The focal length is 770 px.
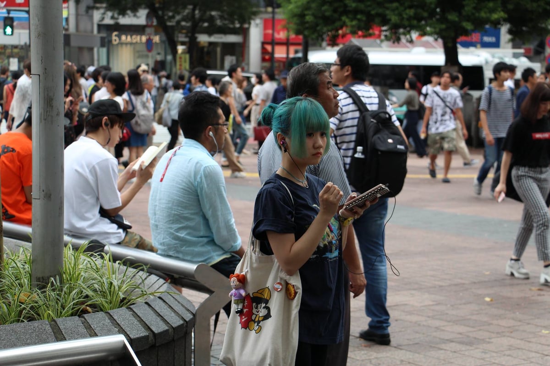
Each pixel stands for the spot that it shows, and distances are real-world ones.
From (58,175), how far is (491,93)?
10.1m

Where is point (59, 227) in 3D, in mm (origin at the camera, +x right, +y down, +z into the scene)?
(-1002, 209, 3580)

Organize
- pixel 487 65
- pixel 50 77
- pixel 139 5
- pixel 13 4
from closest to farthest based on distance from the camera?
pixel 50 77 < pixel 13 4 < pixel 487 65 < pixel 139 5

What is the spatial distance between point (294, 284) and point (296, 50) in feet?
130

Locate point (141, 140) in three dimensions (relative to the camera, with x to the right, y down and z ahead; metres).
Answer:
(-2.13, -0.67, 12.28)

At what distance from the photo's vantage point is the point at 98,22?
170 feet

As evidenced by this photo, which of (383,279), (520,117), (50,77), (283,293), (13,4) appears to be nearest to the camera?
(283,293)

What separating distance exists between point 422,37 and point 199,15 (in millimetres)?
24970

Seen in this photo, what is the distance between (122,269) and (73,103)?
483 centimetres

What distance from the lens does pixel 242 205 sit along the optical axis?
11.0 meters

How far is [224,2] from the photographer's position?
47312 millimetres

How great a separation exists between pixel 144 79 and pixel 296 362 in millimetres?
11825

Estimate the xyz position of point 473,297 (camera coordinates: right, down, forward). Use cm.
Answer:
(167, 97, 645)

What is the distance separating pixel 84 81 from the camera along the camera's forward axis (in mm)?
15312

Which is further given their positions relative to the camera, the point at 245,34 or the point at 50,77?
the point at 245,34

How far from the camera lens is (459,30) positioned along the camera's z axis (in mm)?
24953

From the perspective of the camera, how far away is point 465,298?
6418 millimetres

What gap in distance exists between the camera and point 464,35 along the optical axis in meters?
25.3

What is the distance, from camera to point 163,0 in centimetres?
4562

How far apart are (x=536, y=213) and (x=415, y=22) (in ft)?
62.8

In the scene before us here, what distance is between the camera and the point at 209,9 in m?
47.5

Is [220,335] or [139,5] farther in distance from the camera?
[139,5]

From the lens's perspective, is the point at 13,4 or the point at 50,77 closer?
the point at 50,77
